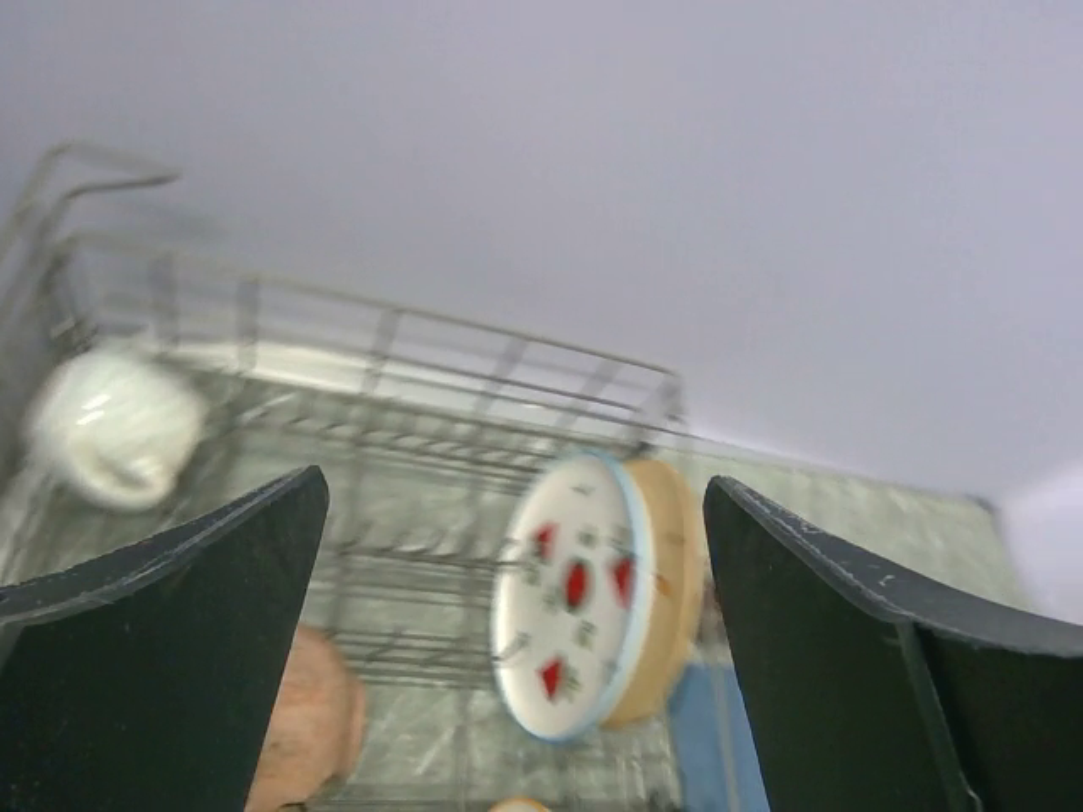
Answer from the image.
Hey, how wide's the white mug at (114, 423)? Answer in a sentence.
My estimate is 101 mm.
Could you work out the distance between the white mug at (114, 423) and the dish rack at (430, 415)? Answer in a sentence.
It's about 307 mm.
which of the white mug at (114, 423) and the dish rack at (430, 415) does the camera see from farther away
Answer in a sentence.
The dish rack is the more distant one.
